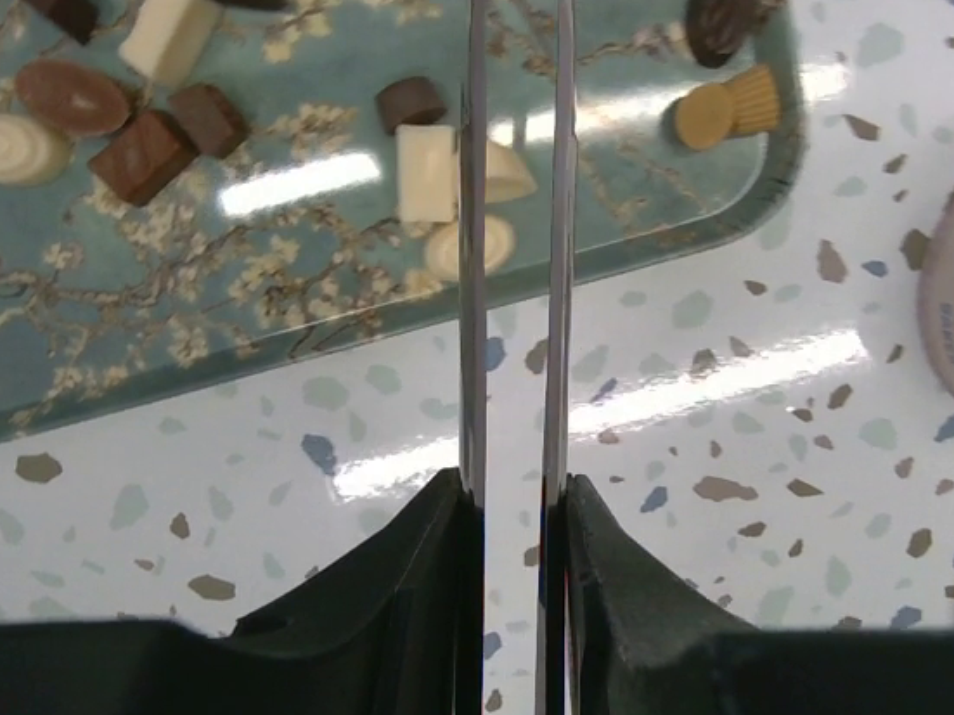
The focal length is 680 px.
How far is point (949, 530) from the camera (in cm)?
33.3
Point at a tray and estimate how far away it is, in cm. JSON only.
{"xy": [122, 307], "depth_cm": 27.7}
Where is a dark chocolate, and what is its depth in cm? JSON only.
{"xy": [407, 103], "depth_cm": 25.1}
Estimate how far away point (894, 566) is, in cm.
33.6
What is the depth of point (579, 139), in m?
0.276
